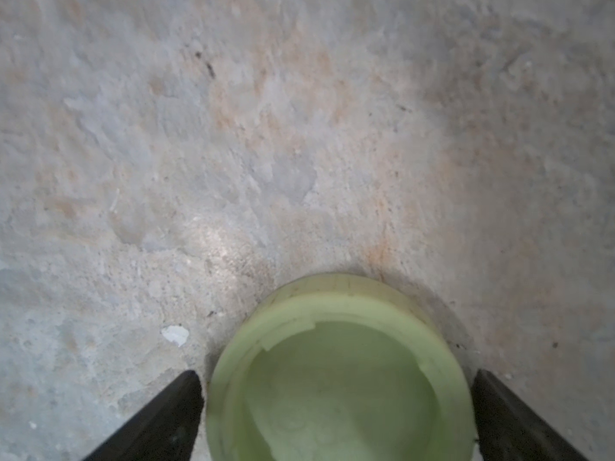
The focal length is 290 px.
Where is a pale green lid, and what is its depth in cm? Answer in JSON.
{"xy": [339, 379], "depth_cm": 9.5}
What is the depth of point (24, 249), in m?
0.100
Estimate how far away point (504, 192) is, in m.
0.090
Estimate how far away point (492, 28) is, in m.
0.085
